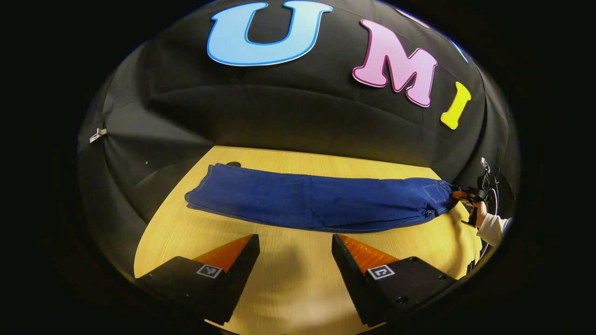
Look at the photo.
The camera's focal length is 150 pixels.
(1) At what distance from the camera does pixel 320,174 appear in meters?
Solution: about 0.487 metres
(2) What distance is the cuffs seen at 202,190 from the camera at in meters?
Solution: about 0.333 metres
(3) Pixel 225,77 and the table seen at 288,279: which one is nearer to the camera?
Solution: the table seen at 288,279
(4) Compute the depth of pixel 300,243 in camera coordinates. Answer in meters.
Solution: about 0.266 metres
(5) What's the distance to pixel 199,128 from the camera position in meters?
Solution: about 0.442 metres
